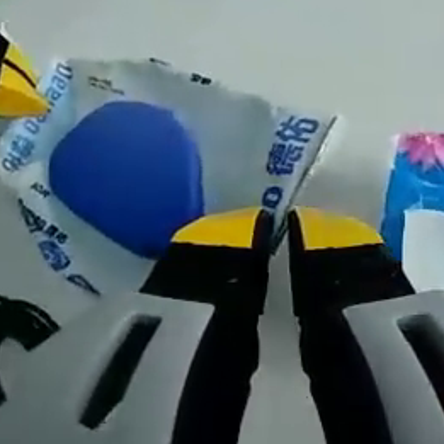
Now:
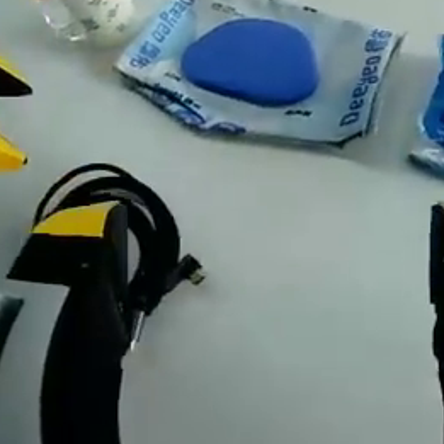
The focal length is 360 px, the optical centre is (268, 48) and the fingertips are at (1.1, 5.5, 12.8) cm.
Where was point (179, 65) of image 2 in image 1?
[47, 173]
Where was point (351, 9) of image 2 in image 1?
[287, 66]
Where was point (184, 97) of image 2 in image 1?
[48, 225]
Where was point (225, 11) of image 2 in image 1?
[102, 87]
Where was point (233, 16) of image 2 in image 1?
[111, 94]
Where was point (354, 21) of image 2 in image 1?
[263, 100]
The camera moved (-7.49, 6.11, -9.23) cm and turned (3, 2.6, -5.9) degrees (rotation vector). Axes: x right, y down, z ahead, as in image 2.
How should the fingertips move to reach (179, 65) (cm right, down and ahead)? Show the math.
In image 1: (47, 173)
Lens distortion: too large to triangulate
Depth ≈ 29.2 cm
Right of the camera ≈ -7.4 cm
Down from the camera ≈ 1.4 cm
Offset = (right, down, depth) - fingertips = (-7.4, 1.4, 29.2) - (1.1, 5.5, 12.8) = (-8.5, -4.1, 16.4) cm
Would the fingertips close on that exact spot? no
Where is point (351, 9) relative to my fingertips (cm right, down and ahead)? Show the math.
In image 1: (287, 66)
Lens distortion: small
Corrected for the turn = (287, 66) rotated by (-3, -2.6, 5.9) degrees = (268, 86)
Parallax in x = 268 - 351 = -83 px
Pixels from centre = 268 - 268 = 0 px
Depth = (focal length * move right - pixels from centre * move ahead) / parallax = (360 * (-7.49) - 0 * (-9.23)) / (-83) = (-2696.4 - 0) / (-83) = -2696.4 / (-83) = 32.5 cm
Right of the camera ≈ 7.7 cm
Down from the camera ≈ -3.6 cm
Offset = (right, down, depth) - fingertips = (7.7, -3.6, 32.5) - (1.1, 5.5, 12.8) = (6.6, -9.1, 19.7) cm
Would the fingertips close on that exact spot? no
